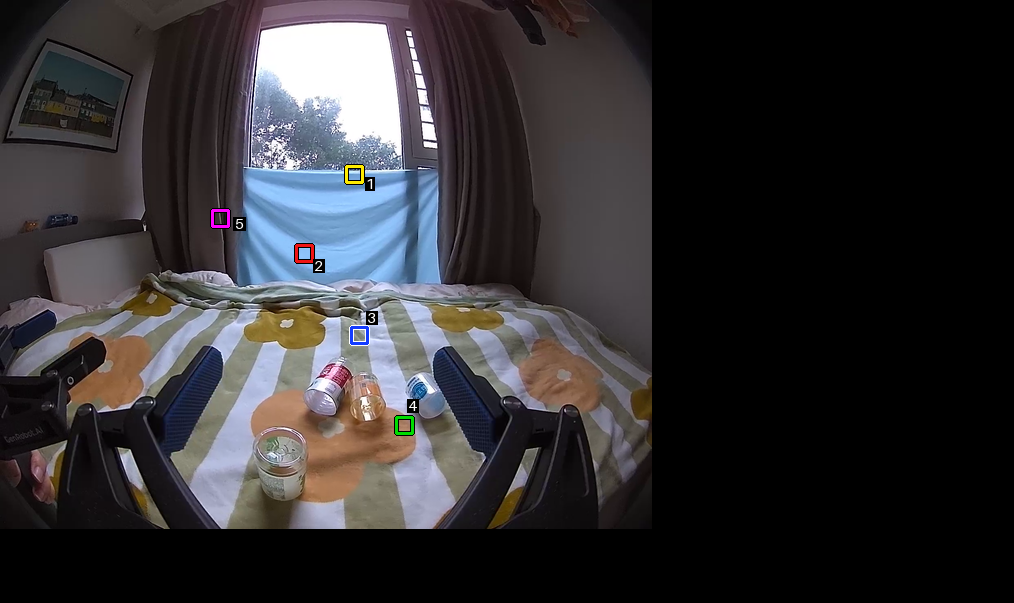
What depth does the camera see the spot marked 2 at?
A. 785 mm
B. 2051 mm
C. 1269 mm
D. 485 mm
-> C. 1269 mm
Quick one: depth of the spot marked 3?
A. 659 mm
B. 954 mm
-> A. 659 mm
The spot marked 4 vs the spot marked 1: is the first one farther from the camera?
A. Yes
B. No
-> B. No
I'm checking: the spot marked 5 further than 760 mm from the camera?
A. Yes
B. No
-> A. Yes
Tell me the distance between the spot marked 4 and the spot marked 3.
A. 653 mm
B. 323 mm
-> B. 323 mm
